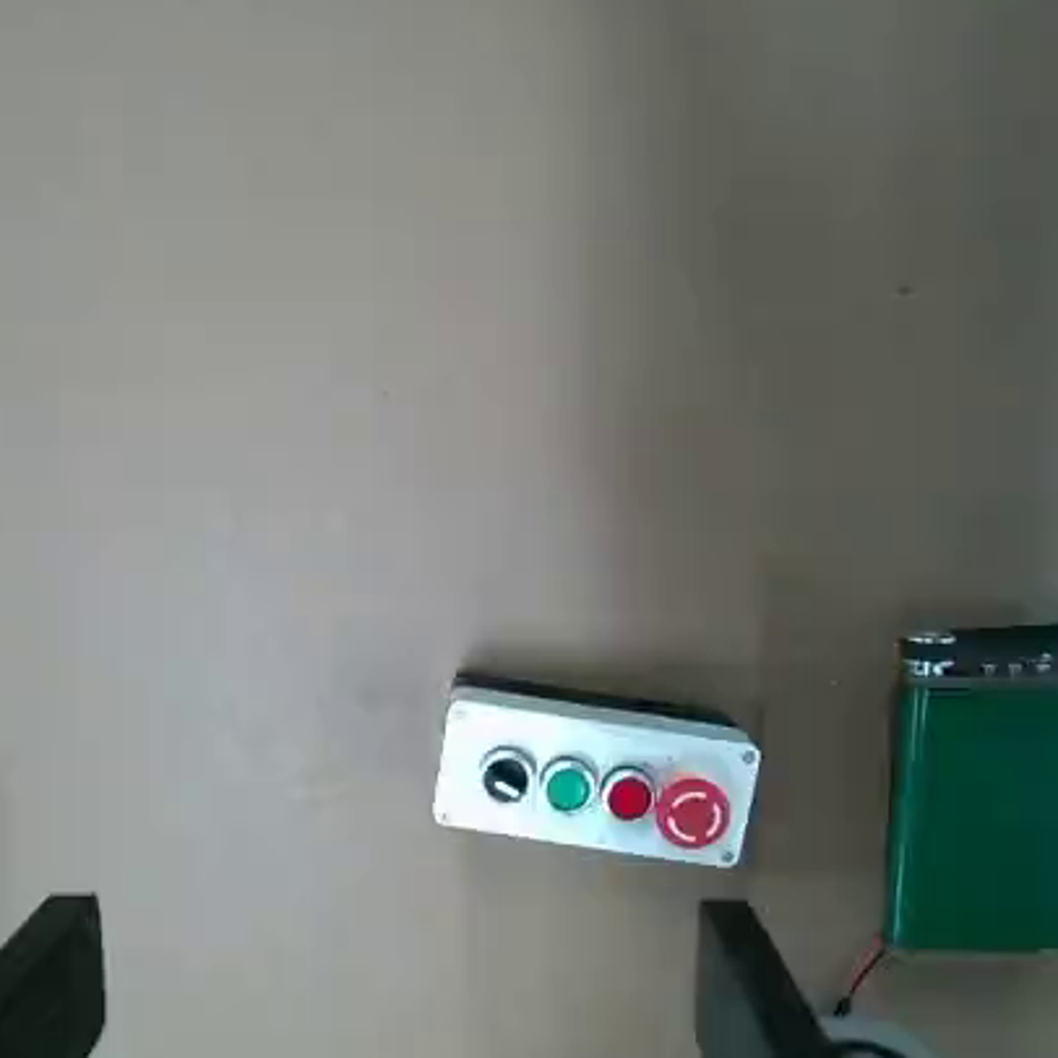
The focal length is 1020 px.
(1) If this photo were printed as a transparency, would the round red button @ (x=691, y=814) appear on the right or left when viewed face-up?
Solution: right
(2) Would it be a mistake to say the control box @ (x=551, y=767) is smaller than the round red button @ (x=691, y=814)?
Solution: yes
(3) Which way should I slide the picture under the crop box to centre the round red button @ (x=691, y=814), left or right?
Solution: left
(4) If only a small saucer is free to put one down on, which would fit on it less easily, the control box @ (x=551, y=767) or the round red button @ (x=691, y=814)?
Solution: the control box
